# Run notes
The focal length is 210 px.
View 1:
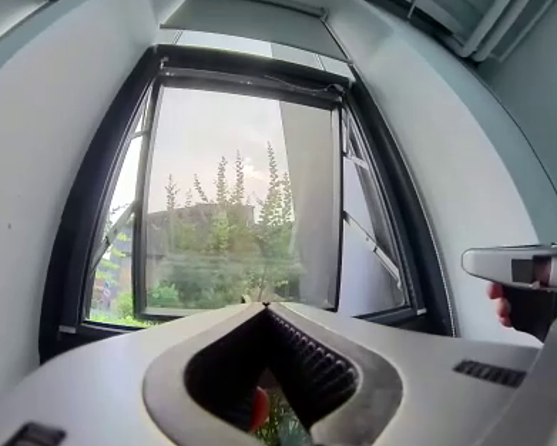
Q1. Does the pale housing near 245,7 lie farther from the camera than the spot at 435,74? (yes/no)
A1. Yes.

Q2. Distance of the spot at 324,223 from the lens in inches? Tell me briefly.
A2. Maybe 31.1 in.

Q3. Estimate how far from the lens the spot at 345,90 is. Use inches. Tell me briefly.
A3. I'd say 27.0 in.

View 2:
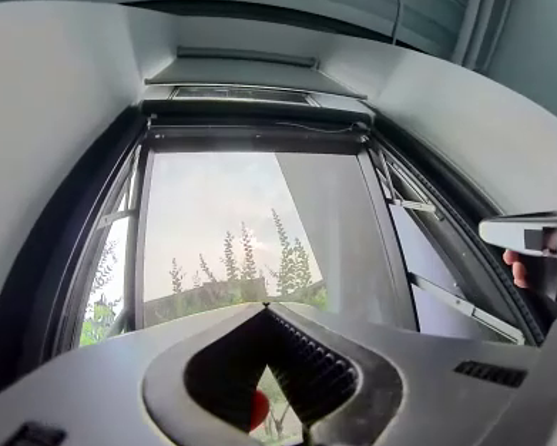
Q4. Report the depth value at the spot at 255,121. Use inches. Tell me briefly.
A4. The spot at 255,121 sits about 20.8 in away.

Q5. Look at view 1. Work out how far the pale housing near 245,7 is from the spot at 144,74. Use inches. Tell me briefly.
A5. It comes to 27.8 in.

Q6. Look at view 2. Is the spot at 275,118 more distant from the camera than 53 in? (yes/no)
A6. No.

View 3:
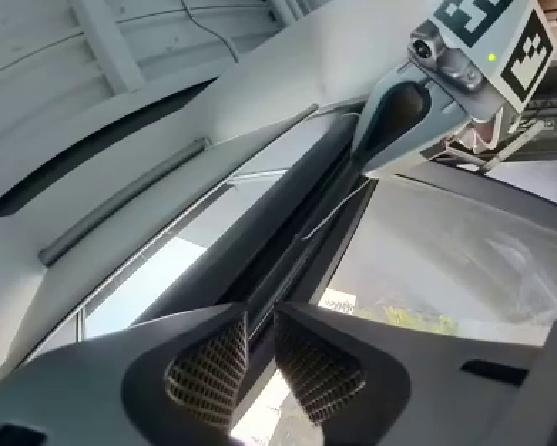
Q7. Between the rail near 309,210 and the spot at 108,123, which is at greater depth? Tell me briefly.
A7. Farther: the spot at 108,123

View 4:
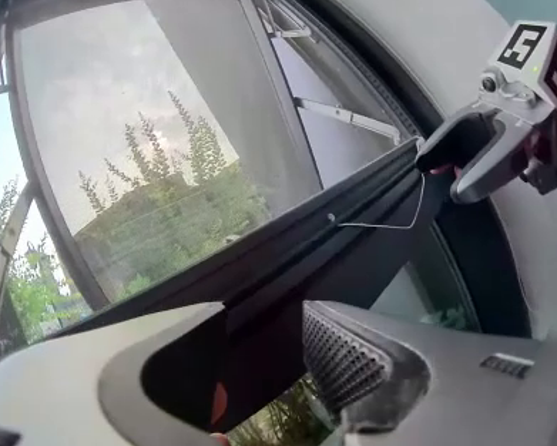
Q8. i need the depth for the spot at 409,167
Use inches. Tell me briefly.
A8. Close to 11.9 in.

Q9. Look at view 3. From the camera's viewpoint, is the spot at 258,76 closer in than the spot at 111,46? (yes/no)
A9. Yes.

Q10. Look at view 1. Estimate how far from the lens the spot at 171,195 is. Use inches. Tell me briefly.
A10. About 24.6 in.

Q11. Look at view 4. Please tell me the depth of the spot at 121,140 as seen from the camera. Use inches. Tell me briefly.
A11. Its depth is about 15.0 in.

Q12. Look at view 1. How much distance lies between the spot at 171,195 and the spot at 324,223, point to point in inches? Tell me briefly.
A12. Somewhere around 21.1 in.

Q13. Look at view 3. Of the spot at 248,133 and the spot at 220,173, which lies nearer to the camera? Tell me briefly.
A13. It's the spot at 220,173.

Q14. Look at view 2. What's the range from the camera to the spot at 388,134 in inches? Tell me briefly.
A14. The camera is 23.0 in from the spot at 388,134.

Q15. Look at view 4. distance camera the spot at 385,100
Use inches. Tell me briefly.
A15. The spot at 385,100 sits about 14.7 in away.

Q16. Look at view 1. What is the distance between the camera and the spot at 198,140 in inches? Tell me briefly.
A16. Around 25.2 in.

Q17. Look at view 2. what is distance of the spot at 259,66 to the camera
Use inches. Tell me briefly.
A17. 33.7 in.

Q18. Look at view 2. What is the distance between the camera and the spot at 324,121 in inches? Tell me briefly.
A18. Roughly 22.9 in from the viewpoint.

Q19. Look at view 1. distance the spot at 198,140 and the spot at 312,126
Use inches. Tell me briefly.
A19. 16.6 in

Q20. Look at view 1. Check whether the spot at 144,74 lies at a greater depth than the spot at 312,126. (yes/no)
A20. No.

